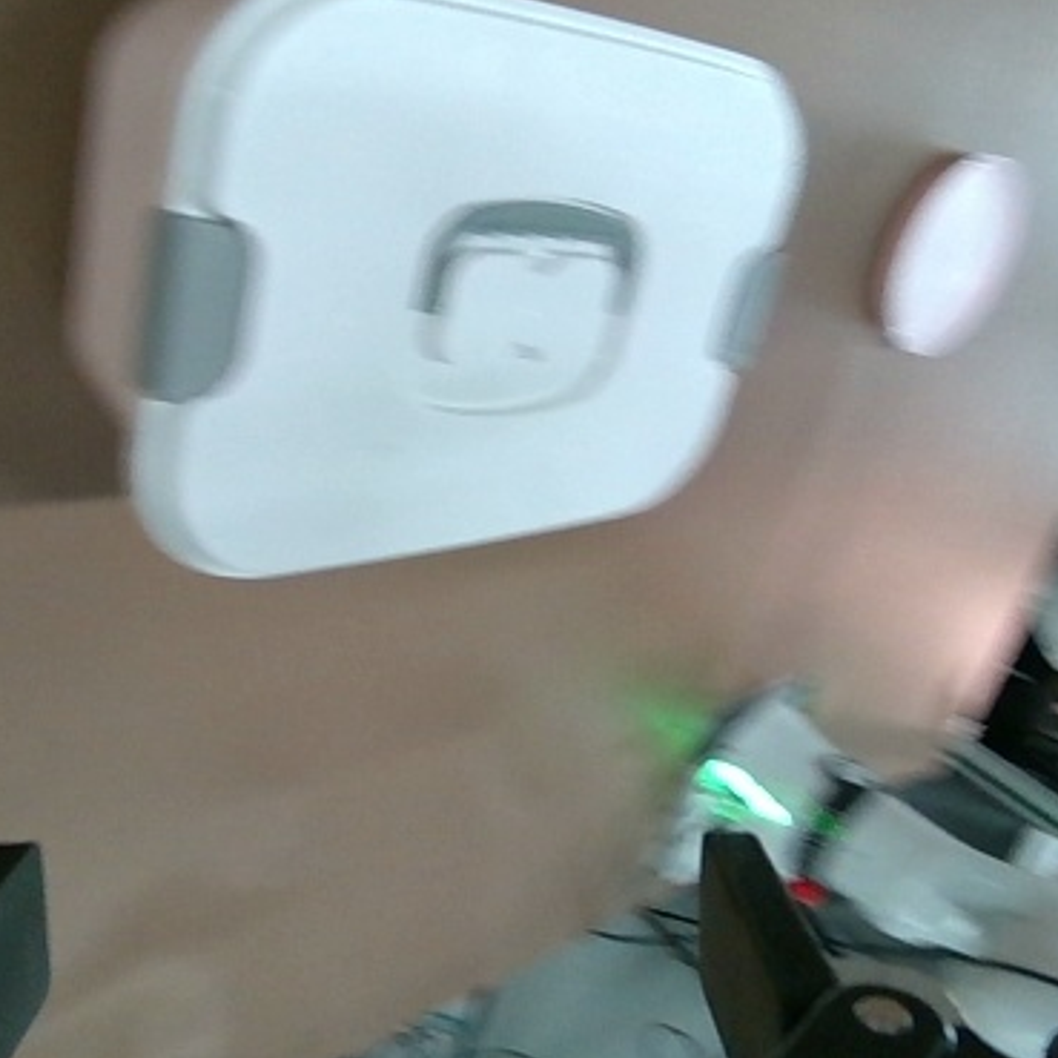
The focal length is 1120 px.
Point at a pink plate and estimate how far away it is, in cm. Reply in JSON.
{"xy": [947, 248], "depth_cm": 97.0}
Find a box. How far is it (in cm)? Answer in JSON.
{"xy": [471, 273], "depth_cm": 45.2}
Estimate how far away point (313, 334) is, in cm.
41.4
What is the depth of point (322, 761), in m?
0.76
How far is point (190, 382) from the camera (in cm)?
38.8
